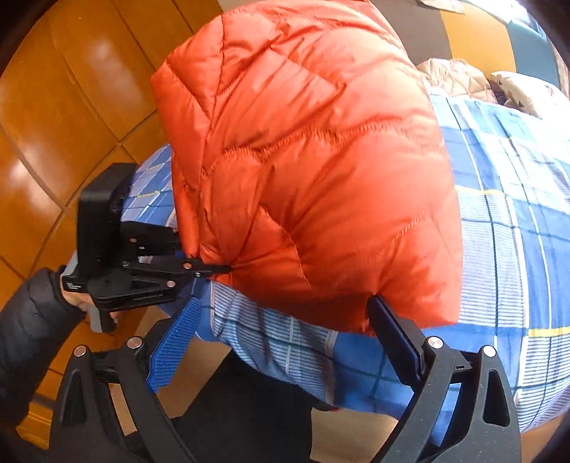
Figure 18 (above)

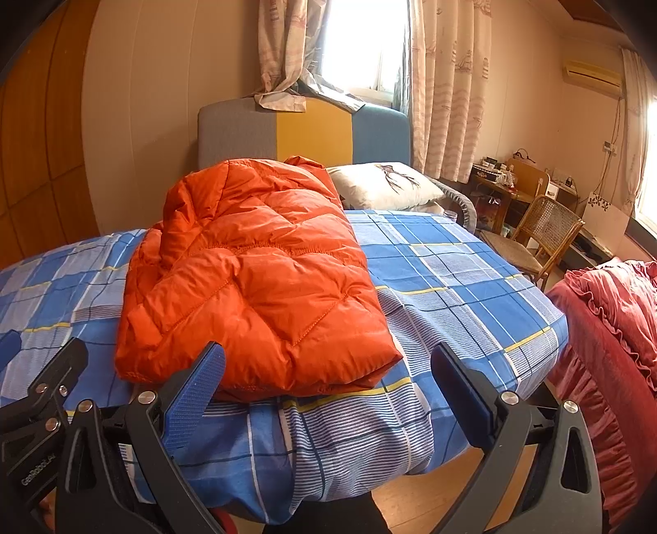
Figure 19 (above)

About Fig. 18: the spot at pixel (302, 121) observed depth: 5.2 in.
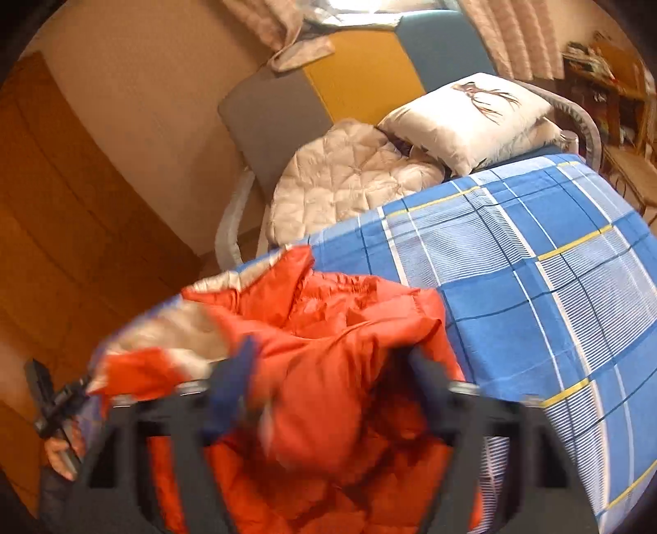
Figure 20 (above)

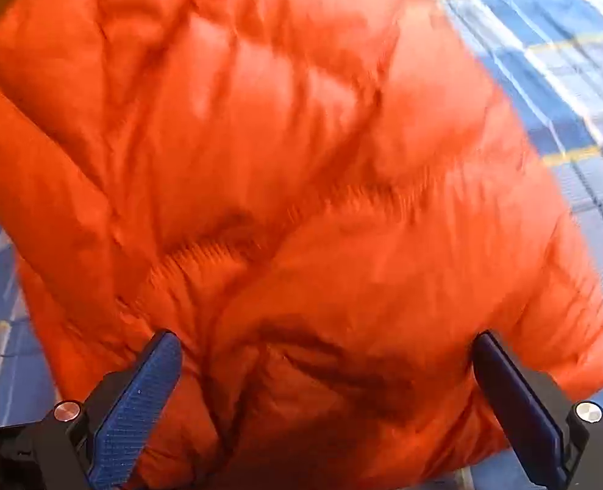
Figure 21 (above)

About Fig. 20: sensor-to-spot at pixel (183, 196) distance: 52.4 in.
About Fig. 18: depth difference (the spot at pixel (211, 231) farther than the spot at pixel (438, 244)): 2.6 in.
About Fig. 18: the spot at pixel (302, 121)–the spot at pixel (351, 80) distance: 2.0 in.
